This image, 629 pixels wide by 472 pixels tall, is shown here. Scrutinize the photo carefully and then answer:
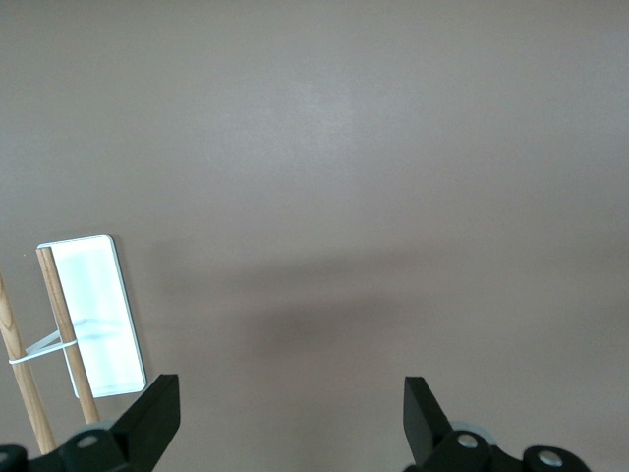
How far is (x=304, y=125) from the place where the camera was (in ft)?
1.688

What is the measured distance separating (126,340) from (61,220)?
0.196 meters

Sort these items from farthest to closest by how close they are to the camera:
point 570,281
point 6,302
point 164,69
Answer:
point 570,281 → point 164,69 → point 6,302

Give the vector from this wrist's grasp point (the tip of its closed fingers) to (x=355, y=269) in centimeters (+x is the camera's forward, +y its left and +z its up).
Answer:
(38.3, -6.4, 2.0)

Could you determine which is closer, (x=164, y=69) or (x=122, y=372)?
(x=164, y=69)

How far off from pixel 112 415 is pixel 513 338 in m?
0.623

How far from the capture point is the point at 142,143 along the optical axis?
0.518 m

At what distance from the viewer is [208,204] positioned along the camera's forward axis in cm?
53.2

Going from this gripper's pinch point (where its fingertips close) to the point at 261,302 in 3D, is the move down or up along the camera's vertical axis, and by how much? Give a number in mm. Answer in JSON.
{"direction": "down", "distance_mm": 28}

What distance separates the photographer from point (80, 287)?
549mm

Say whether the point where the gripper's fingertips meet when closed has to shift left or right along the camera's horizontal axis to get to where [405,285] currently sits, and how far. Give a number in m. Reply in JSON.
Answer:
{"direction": "right", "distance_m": 0.137}

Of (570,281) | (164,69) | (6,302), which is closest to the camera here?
(6,302)

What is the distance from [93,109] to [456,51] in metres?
0.492

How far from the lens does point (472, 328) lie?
562 mm

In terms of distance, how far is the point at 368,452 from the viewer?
0.595 meters

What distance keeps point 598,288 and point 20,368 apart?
759mm

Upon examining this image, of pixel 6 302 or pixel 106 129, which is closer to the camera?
pixel 6 302

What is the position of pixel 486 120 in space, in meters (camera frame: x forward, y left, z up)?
(0.514, -0.230, 0.163)

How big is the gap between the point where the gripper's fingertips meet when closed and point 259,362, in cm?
43.0

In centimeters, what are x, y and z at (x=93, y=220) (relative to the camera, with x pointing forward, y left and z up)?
(53.5, 31.7, 2.8)

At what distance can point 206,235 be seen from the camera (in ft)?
1.769

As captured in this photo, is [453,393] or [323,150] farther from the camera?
[453,393]

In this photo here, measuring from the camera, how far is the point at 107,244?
538 mm

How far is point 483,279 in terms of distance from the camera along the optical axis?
0.550 m

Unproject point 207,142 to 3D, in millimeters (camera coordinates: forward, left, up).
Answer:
(518, 149, 134)

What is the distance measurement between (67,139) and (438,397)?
0.654 m

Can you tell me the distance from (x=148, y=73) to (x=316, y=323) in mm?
414
